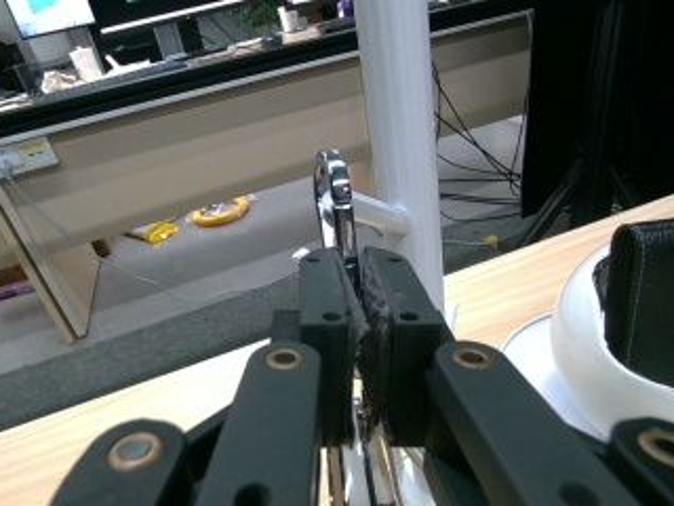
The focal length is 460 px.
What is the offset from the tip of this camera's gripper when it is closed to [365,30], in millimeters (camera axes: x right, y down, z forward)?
(4, -72, 19)

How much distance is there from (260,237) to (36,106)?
1185 mm

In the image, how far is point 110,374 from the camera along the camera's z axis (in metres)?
1.325

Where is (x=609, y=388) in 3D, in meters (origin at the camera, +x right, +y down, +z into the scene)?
(0.126, 0.063, 0.218)

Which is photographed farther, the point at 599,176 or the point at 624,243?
the point at 599,176

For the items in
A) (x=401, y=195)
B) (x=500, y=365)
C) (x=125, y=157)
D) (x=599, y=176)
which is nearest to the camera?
(x=500, y=365)

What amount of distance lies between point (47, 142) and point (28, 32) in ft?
4.914

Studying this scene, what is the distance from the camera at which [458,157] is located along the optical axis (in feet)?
7.526

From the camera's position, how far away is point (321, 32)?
4.013 ft

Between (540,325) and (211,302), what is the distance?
4.636ft

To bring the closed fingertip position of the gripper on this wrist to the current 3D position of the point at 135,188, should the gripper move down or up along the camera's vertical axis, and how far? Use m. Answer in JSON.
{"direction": "up", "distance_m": 0.187}

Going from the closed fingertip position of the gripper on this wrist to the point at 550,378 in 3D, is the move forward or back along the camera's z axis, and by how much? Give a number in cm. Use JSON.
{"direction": "forward", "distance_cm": 19.0}

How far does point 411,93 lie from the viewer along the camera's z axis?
13.6 cm

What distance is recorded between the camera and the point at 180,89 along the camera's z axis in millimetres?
985

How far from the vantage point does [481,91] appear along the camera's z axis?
158.2 cm

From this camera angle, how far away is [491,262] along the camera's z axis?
449 millimetres

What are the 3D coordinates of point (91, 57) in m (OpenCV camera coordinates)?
(-0.755, -0.599, 1.361)

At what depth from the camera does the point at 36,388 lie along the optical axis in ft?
4.220

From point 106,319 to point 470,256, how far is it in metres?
1.320

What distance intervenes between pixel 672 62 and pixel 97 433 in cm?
141.3

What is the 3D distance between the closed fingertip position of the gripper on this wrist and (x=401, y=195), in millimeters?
47

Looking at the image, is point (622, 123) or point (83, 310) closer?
point (622, 123)

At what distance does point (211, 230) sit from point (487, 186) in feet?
4.219

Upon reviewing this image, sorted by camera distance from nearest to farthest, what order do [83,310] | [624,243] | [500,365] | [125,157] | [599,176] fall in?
[500,365] < [624,243] < [125,157] < [599,176] < [83,310]

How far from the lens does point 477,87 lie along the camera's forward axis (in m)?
1.568

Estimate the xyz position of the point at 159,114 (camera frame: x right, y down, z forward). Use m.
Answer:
(-0.477, -0.370, 1.199)

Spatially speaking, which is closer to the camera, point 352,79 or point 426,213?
point 426,213
